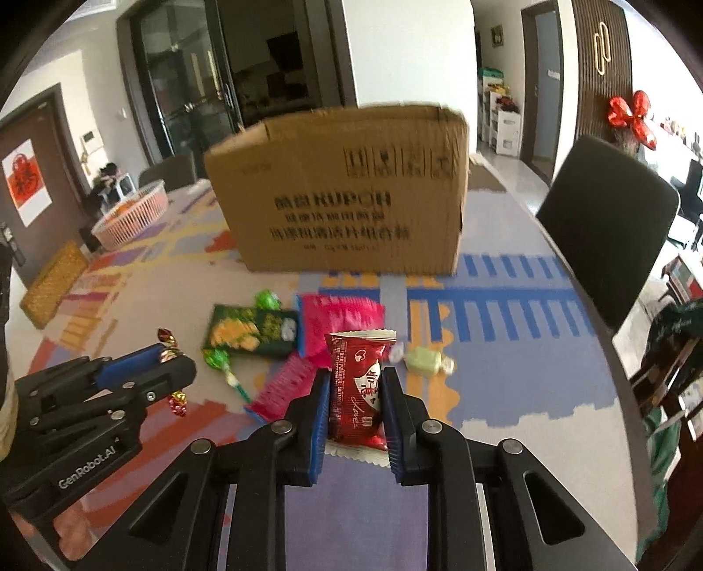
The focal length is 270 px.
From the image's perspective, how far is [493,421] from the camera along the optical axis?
0.159 meters

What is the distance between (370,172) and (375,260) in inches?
3.59

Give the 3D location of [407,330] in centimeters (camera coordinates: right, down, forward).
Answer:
(4.4, 2.3, 22.3)

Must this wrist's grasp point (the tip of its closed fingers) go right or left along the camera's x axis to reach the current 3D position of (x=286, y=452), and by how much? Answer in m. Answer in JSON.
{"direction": "left", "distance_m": 0.021}

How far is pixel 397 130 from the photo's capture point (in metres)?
0.160

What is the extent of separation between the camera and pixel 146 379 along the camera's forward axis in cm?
9.6

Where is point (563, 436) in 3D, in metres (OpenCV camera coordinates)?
(0.152, 0.098, 0.136)

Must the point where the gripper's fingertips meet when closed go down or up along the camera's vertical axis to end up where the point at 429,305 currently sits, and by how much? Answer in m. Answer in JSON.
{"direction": "up", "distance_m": 0.034}

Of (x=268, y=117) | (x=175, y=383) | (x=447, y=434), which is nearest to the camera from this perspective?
(x=447, y=434)

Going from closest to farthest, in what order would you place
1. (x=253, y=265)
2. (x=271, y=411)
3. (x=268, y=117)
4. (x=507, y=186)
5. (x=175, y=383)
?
(x=175, y=383) → (x=271, y=411) → (x=253, y=265) → (x=507, y=186) → (x=268, y=117)

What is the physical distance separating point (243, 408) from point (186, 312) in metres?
0.157

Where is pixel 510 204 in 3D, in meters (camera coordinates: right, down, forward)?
(0.242, -0.153, 0.354)

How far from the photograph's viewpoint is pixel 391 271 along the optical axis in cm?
26.6

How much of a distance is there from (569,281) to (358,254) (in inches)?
9.38

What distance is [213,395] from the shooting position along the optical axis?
0.651 feet

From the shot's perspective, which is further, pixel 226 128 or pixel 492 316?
pixel 226 128

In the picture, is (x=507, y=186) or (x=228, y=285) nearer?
(x=228, y=285)

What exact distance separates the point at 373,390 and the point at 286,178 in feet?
0.596

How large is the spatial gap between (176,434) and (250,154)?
244 millimetres

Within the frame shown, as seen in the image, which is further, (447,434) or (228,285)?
(228,285)

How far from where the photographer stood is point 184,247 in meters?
0.387

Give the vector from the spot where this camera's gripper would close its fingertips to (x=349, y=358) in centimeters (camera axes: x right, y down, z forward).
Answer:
(-0.4, -1.3, -1.7)

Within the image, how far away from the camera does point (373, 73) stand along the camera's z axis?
0.932m

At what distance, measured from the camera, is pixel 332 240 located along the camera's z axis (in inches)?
9.79

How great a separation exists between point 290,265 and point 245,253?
5.5 cm

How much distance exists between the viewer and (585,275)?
1.571 ft

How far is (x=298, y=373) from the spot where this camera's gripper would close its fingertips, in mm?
76
